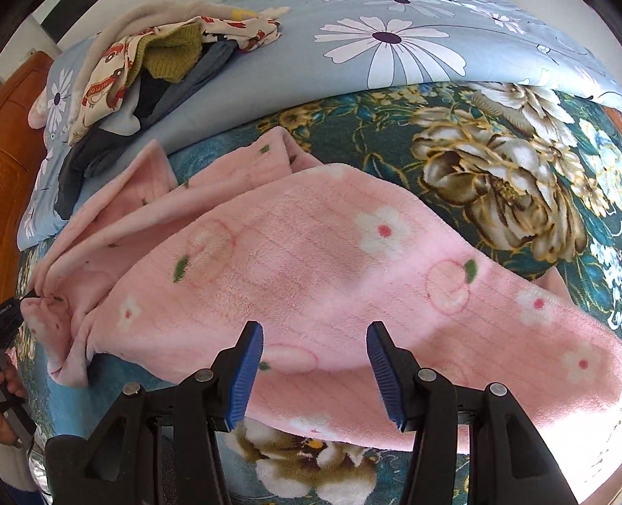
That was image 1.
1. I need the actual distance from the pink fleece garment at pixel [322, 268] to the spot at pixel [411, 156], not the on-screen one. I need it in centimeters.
approx. 17.0 cm
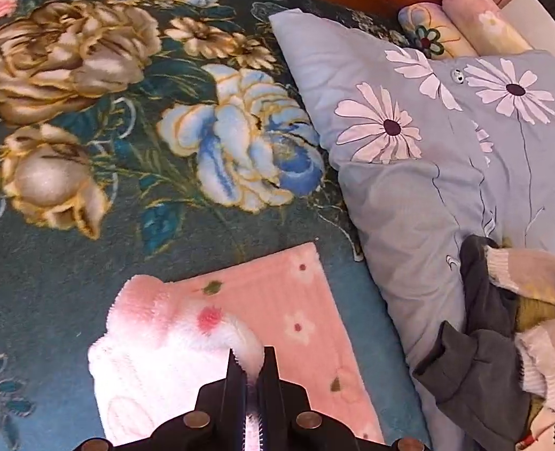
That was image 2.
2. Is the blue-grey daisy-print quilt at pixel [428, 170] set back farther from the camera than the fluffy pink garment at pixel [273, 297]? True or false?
true
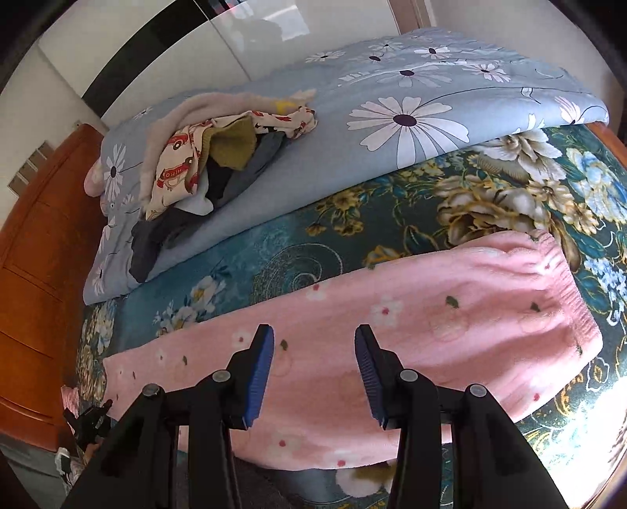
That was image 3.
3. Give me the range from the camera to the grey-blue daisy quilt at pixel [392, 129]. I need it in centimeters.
approx. 33.6 cm
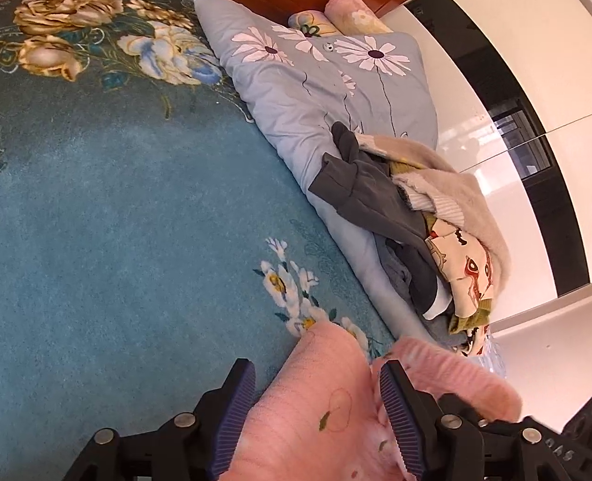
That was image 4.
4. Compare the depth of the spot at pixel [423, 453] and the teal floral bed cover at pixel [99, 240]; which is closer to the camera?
the spot at pixel [423, 453]
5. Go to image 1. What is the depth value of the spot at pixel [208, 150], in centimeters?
approx. 30.7 cm
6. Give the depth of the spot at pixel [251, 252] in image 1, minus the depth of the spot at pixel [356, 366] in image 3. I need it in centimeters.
-8.4 cm
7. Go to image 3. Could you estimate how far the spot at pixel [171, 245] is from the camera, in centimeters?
approx. 43.3 cm
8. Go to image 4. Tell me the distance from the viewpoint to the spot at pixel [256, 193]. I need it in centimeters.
approx. 36.8 cm
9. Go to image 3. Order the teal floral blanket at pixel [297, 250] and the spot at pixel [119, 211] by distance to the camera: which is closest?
the teal floral blanket at pixel [297, 250]
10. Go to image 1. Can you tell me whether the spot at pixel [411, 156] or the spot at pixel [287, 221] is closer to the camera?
the spot at pixel [287, 221]
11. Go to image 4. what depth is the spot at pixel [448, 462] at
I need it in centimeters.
approx. 4.9 cm
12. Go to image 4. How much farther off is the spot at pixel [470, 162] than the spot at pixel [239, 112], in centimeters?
approx. 98.6 cm
